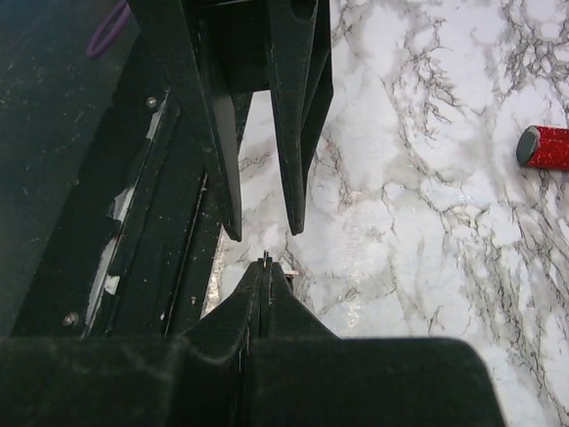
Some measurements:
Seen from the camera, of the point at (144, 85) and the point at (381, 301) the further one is the point at (144, 85).
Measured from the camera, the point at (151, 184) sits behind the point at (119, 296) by 2 inches.
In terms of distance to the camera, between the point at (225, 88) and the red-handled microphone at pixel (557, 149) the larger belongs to the red-handled microphone at pixel (557, 149).
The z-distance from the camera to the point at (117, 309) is 13 inches.
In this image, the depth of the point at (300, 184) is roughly 6 inches.
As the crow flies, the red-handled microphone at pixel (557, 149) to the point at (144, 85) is 17 inches.
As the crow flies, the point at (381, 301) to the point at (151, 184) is 10 inches.
